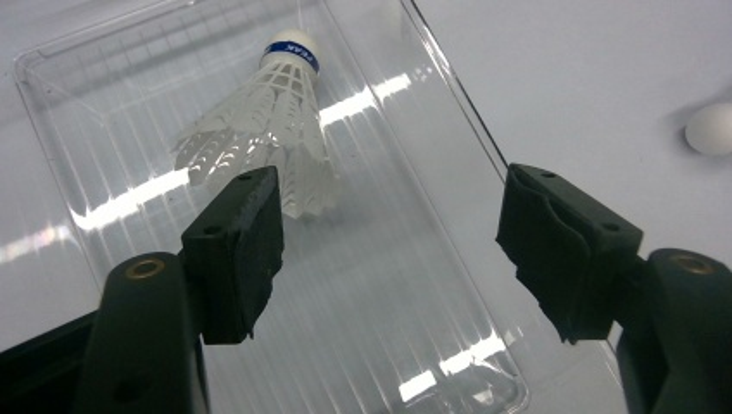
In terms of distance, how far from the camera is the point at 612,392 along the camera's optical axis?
174 mm

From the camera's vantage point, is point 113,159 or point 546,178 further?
point 113,159

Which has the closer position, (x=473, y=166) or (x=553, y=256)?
(x=553, y=256)

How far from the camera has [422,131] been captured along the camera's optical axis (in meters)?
0.19

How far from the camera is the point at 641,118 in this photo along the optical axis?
7.94 inches

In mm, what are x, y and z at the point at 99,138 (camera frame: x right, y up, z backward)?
(-126, 32, -176)

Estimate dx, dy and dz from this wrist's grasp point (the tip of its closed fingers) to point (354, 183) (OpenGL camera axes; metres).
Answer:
(-0.015, 0.018, -0.070)

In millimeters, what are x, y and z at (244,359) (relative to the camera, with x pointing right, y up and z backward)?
(-53, -68, -164)

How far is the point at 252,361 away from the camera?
16.4 cm

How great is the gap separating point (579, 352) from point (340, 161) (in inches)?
5.76

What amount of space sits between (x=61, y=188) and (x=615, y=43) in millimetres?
296

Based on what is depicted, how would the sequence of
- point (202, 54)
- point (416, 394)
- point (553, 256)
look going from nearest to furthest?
point (553, 256) → point (416, 394) → point (202, 54)

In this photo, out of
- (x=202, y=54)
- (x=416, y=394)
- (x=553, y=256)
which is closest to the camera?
(x=553, y=256)

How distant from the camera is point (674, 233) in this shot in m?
0.19

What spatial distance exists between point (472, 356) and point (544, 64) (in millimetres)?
158

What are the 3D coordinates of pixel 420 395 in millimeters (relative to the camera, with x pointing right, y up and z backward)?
(25, -85, -167)

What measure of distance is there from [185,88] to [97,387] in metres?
0.17

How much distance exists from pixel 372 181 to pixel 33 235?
155 millimetres

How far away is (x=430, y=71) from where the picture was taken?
197mm

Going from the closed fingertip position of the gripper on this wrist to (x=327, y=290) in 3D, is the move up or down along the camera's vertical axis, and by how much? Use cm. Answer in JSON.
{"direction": "down", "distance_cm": 3.2}

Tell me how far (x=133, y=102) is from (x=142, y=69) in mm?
18

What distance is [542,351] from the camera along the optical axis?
17.5 centimetres

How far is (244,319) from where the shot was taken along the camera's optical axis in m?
0.08

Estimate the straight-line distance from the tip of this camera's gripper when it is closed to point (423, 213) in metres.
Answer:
0.07

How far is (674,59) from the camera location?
21.0cm

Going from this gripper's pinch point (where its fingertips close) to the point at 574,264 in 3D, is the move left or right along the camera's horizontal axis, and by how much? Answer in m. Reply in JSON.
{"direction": "right", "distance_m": 0.033}

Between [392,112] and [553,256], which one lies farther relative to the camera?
[392,112]
